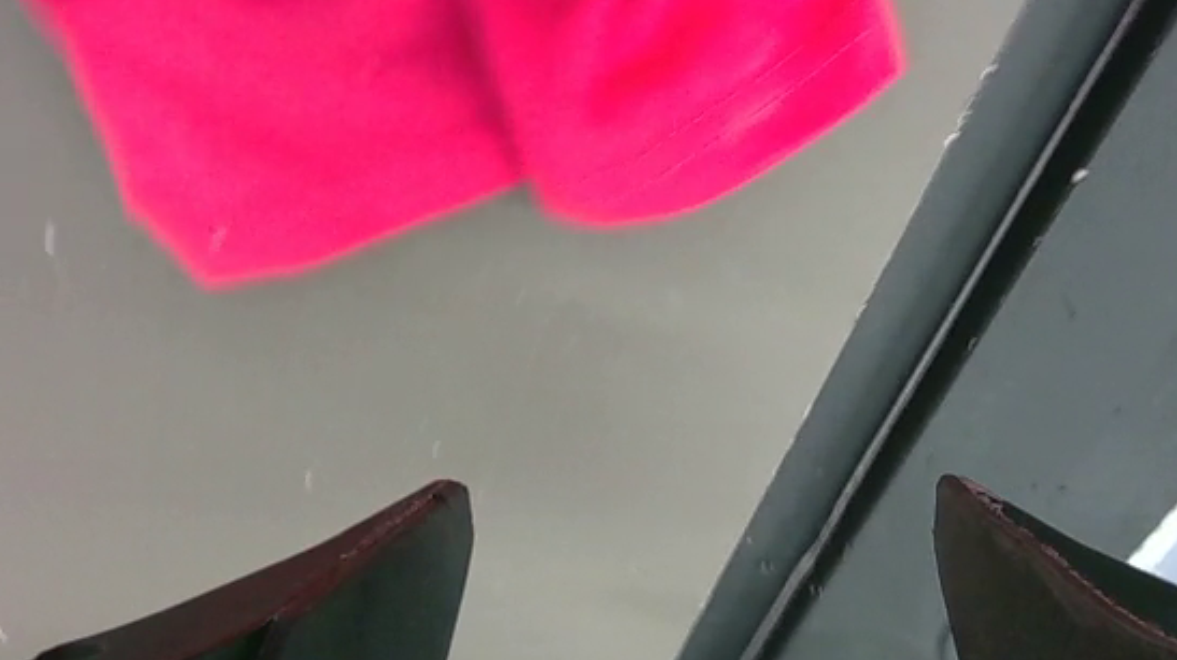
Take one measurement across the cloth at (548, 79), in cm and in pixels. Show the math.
Actual size ≈ 17.7 cm
Edge pixels: (76, 79), (887, 79)
Size in pixels = 887 - 76 = 811 px
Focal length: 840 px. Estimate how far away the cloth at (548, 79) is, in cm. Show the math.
Distance = focal length * actual size / size in pixels = 840 * 17.7 / 811 = 18.3 cm
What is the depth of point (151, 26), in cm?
17.2
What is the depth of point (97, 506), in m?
0.251
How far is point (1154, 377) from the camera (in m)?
0.277
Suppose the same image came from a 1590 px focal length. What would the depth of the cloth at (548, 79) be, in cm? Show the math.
Distance = focal length * actual size / size in pixels = 1590 * 17.7 / 811 = 34.7 cm
